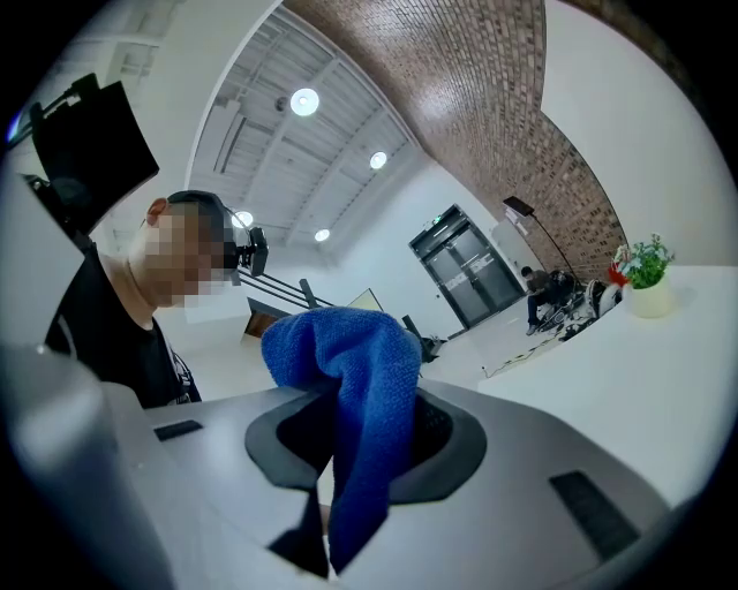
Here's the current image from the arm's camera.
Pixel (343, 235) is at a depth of 6.85 m.
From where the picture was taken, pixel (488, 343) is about 2.86 m away.
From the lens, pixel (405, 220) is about 5.42 m away.
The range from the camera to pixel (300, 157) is 3.90 m.
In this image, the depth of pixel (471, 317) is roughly 4.60 m.
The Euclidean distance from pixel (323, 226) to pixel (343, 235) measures 0.87 m.
